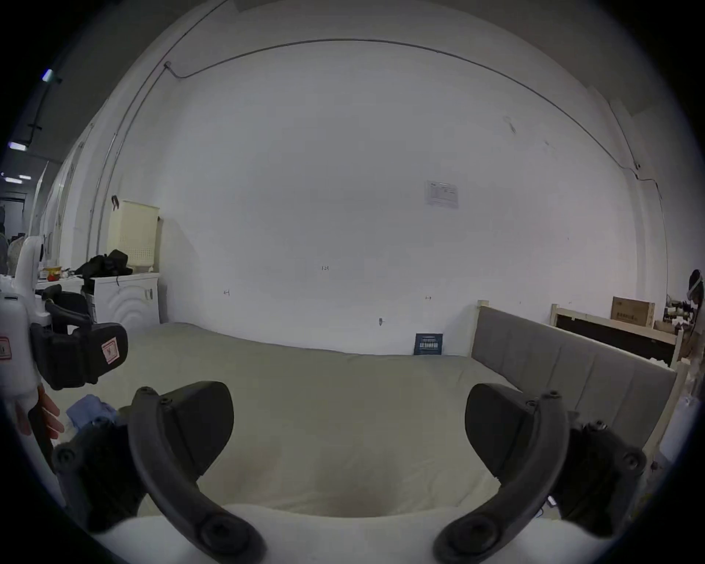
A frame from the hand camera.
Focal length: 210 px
Input: Along the viewing direction, how far away is the spot at pixel column 181, row 201? Give it in cm. Round it.
Output: Approximately 115 centimetres.
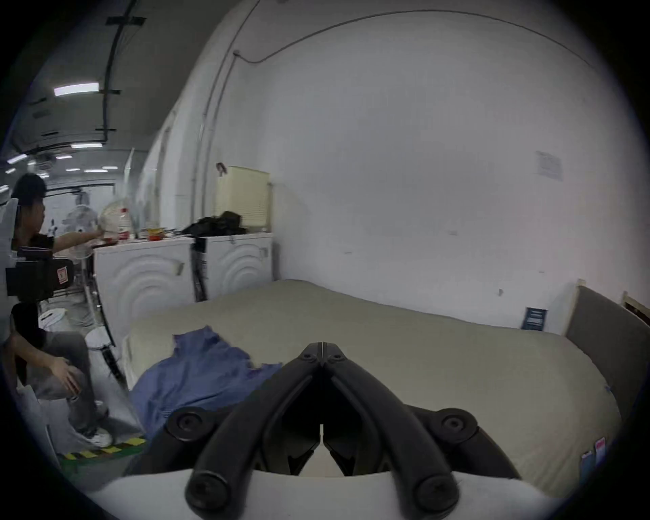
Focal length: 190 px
Input: Along the viewing direction, how far away is the spot at pixel column 413, row 248? Give it in cm. Round it.
Output: Approximately 104 centimetres.
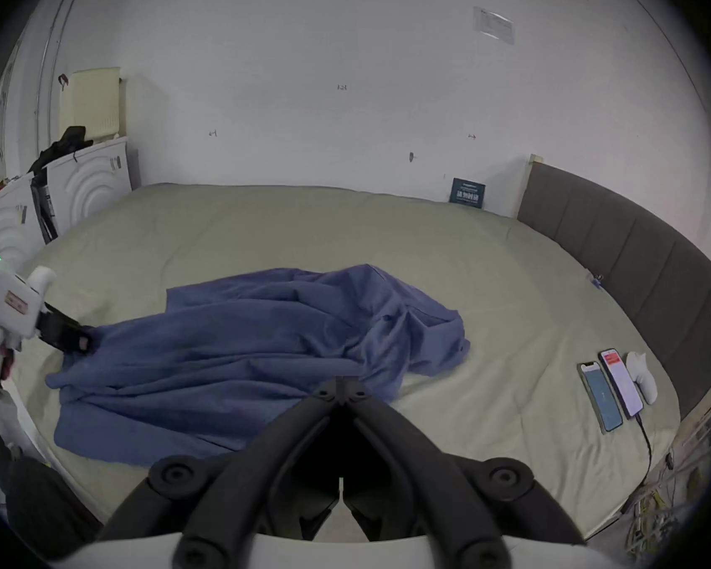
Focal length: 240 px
Input: Along the viewing direction, how far away is the shirt at column 247, row 343? Give it in cm. Round it.
Output: Approximately 26 centimetres.
